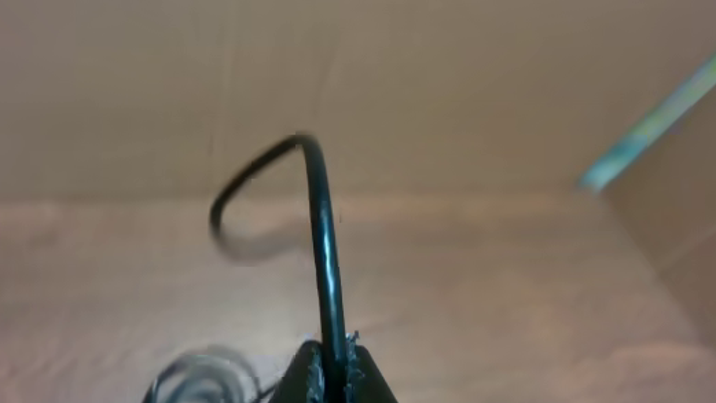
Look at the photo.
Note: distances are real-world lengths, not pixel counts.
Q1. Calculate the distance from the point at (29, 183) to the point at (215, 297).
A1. 32.0 centimeters or so.

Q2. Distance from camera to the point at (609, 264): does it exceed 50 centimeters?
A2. Yes.

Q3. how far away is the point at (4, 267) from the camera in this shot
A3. Maybe 58.2 centimeters.

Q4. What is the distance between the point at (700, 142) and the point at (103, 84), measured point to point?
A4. About 103.8 centimeters apart.

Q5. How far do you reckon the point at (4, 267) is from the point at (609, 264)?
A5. My estimate is 106.2 centimeters.

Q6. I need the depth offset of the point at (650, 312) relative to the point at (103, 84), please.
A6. Looks like 34.0 centimeters.

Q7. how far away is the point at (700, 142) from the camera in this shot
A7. 88.4 centimeters from the camera.

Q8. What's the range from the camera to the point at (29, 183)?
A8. It's 63.2 centimeters away.

